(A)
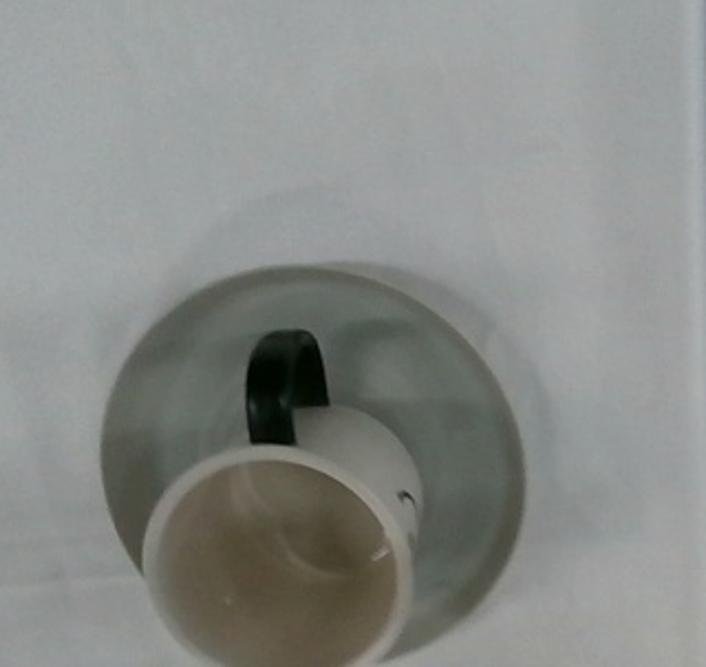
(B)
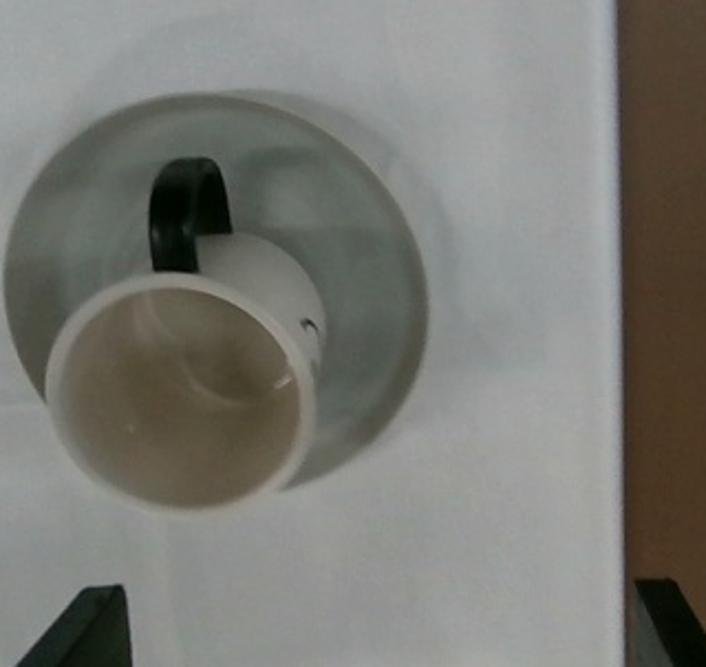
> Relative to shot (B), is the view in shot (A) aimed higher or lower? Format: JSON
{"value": "higher"}
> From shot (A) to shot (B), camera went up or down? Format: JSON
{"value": "down"}
